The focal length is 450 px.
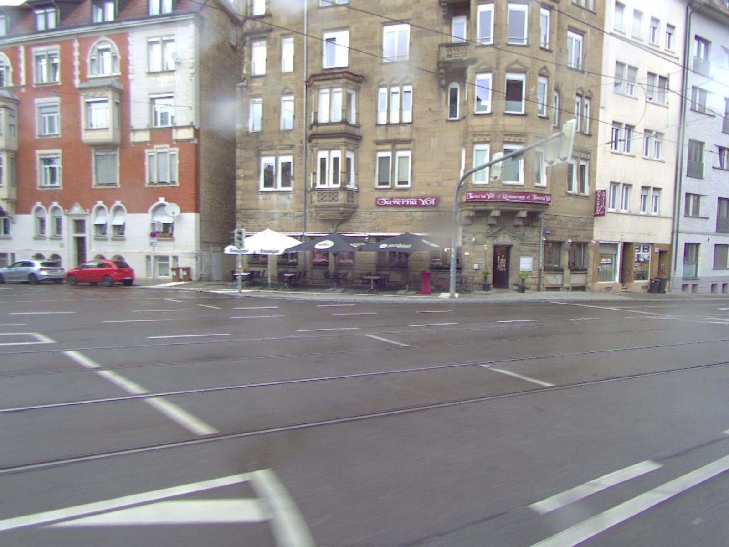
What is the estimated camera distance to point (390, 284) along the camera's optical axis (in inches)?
999

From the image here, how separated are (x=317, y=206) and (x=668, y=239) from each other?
24707mm

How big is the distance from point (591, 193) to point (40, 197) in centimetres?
3733

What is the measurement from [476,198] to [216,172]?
59.7 feet

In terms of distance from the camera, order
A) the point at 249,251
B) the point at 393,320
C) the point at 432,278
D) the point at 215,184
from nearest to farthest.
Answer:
the point at 393,320
the point at 432,278
the point at 249,251
the point at 215,184

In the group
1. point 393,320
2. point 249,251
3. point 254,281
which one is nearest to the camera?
point 393,320

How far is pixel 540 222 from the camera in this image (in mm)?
25490

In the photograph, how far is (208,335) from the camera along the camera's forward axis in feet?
27.2

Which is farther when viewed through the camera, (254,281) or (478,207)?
(254,281)

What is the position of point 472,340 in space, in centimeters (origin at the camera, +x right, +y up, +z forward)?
(213, -126, 889)

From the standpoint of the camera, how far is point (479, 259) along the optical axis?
24.7 meters

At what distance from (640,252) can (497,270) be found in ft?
39.9

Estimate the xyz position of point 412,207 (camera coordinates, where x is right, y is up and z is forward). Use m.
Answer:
(2.67, 3.59, 25.39)

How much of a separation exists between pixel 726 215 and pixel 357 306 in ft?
117

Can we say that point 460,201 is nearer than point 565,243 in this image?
Yes

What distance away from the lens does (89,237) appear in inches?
1221

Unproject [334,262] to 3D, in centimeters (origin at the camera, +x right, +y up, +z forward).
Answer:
(-178, 63, 2670)

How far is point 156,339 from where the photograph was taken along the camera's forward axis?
7.72 m

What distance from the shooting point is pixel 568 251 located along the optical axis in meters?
27.5

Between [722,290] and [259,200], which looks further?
[722,290]

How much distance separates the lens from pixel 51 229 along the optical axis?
32.0m

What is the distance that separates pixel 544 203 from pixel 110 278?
24.4m

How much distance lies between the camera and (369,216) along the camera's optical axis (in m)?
26.0
